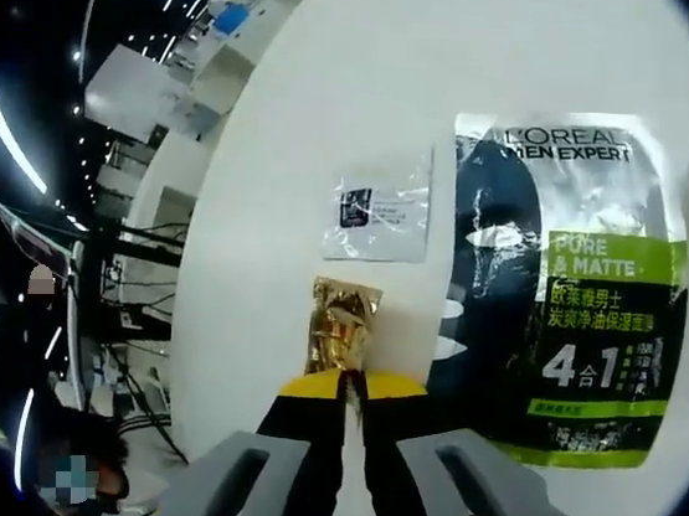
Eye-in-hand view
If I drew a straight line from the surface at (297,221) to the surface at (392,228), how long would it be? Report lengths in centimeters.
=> Looks like 8.0 cm.
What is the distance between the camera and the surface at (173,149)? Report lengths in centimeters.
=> It's roughly 143.7 cm from the lens.
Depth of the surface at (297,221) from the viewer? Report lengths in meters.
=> Roughly 0.189 m from the viewpoint.
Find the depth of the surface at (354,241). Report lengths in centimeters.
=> The camera is 15.1 cm from the surface at (354,241).
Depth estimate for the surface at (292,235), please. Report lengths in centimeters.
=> That's 18.9 cm.
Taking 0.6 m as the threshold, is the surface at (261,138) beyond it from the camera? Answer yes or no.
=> No
